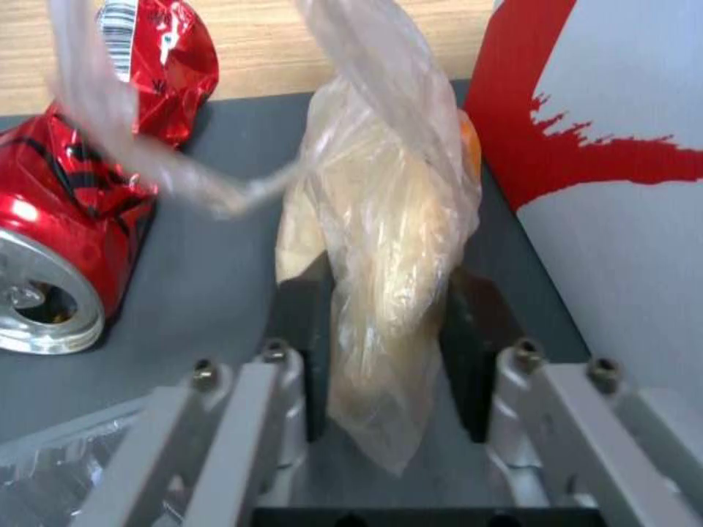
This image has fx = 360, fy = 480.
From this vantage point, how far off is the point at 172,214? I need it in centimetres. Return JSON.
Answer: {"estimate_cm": 17.4}
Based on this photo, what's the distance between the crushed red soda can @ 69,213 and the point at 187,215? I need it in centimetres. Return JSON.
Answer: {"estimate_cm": 6.0}
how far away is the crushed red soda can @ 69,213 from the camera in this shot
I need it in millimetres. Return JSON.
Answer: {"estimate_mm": 118}
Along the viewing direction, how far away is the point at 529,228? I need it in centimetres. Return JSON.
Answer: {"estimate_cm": 17.2}
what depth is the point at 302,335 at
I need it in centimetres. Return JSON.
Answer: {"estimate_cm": 9.2}
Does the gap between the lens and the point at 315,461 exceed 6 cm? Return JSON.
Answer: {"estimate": true}
